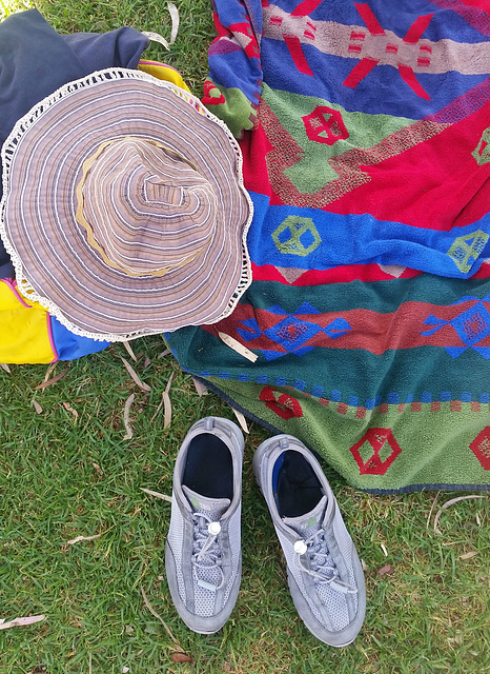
(1) How far does the camera sit from the hat crown in centimeters? Leave out the unit.
Solution: 68.1
(2) does the hat band sit further than 200 cm away from the lens
Reply YES or NO.
Solution: NO
(3) Tell me how far into the scene the dry leaf on grass @ [159, 618] sits, measured from the camera. Measure in centimeters. Leave out the unit.
Solution: 101.6
(4) Estimate how far from the lens the grey sneaker @ [205, 524] is. Measure in centimeters. Leave out the unit.
Solution: 99.2
(5) How far back from the lens is pixel [434, 137] in centimeters? Leave out the unit.
Solution: 107.8
(6) Could you work out the distance between pixel [434, 137] and the hat crown @ [144, 206] in centimeters? Leave out the unit.
Solution: 59.2
